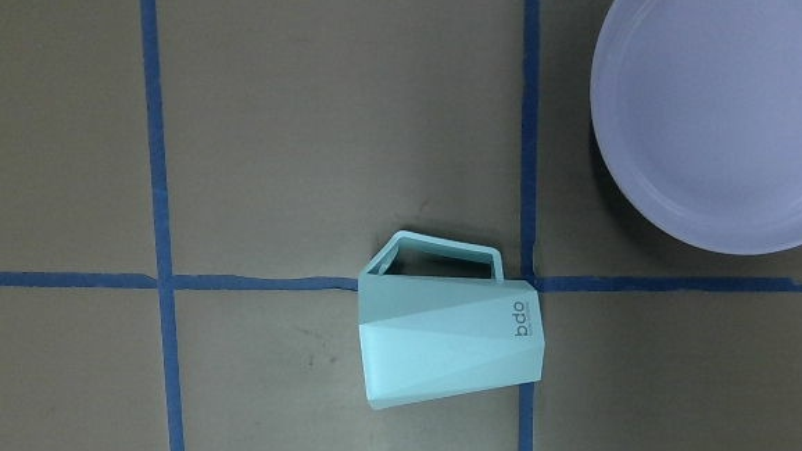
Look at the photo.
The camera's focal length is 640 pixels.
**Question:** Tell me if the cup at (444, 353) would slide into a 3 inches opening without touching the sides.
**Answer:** no

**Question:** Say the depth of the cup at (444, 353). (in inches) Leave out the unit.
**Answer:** 14.4

